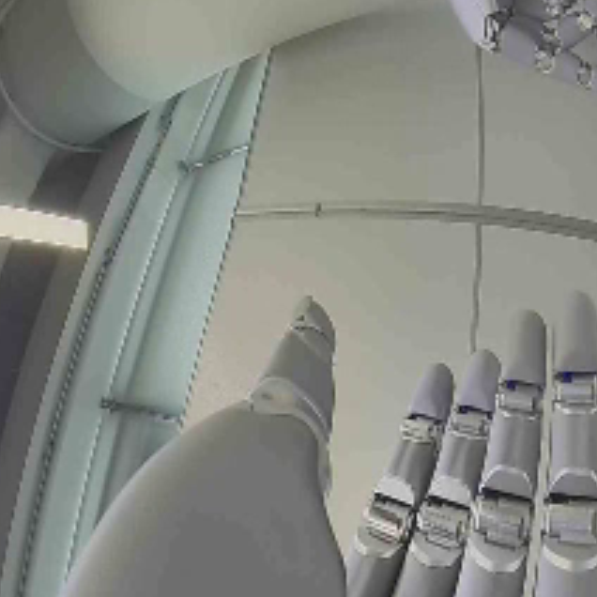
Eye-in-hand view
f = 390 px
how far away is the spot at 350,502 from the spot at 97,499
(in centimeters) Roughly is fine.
151
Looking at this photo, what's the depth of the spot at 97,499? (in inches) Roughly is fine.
68
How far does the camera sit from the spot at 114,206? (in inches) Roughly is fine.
76
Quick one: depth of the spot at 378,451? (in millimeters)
951
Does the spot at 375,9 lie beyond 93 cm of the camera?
Yes.
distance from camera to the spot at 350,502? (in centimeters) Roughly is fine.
94
